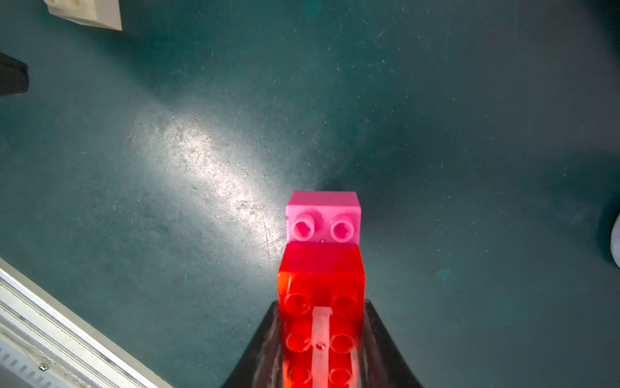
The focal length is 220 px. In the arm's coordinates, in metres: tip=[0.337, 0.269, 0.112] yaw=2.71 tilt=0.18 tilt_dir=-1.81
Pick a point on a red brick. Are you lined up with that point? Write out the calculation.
Red brick: pixel (320, 285)
Spot straight below the gripper: (315, 314)
Error right in the image ≈ 0.002 m
Error up in the image ≈ 0.025 m
Image right, in the arm's axes = (cos(yaw), sin(yaw)) = (cos(2.71), sin(2.71)) = (-0.908, 0.418)
Image up, in the arm's axes = (-sin(yaw), cos(yaw)) = (-0.418, -0.908)
Move = error right · image right + error up · image up = 0.002 · (-0.908, 0.418) + 0.025 · (-0.418, -0.908) = (-0.012, -0.022) m
Goal = tip + move = (0.337, 0.269) + (-0.012, -0.022) = (0.325, 0.247) m
Distance to move = √((-0.012)² + (-0.022)²) = 0.025 m
Lined up (within 0.02 m)? 0.025 ≥ 0.02, so no
